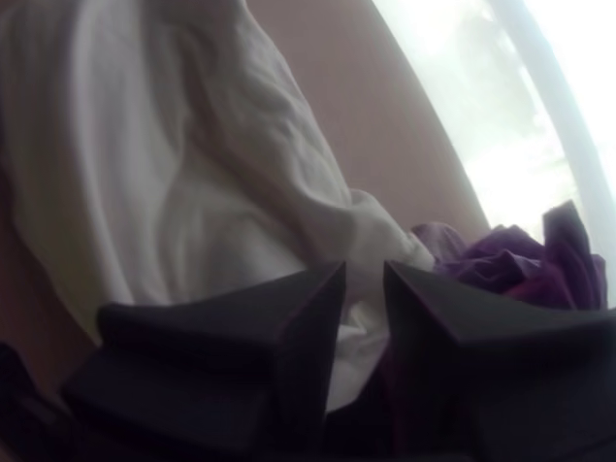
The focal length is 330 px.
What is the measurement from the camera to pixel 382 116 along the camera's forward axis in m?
0.348

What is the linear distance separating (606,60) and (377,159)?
1.496 ft

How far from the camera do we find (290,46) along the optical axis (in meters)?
0.289

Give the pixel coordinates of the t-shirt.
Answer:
(152,154)

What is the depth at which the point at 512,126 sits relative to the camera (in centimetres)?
49.1

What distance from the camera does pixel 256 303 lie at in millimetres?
61

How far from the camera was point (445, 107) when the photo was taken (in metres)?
0.457

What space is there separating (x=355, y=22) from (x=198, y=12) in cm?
27.5

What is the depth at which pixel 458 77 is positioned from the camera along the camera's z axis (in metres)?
0.513

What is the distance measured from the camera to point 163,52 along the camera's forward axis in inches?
6.24

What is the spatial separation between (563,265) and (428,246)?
5.02 inches

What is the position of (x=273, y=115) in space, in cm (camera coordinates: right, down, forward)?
(-1.9, -5.6, 15.8)

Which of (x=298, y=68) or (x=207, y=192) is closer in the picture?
(x=207, y=192)

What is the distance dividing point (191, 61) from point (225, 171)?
6.9 centimetres

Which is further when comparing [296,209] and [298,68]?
[298,68]

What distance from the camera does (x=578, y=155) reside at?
1.422 ft

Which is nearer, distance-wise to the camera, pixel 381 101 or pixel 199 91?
pixel 199 91

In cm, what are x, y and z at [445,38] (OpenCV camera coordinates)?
(24.2, -34.8, 49.4)
